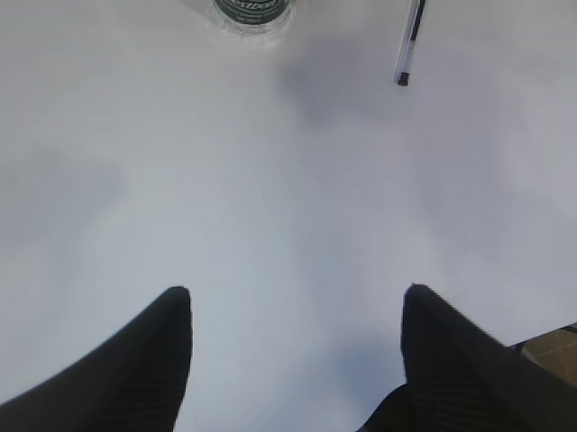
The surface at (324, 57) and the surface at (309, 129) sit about 59 mm from each other.
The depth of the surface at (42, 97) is 325 mm.
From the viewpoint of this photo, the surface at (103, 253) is 329 mm away.
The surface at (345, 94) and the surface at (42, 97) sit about 226 mm from each other.
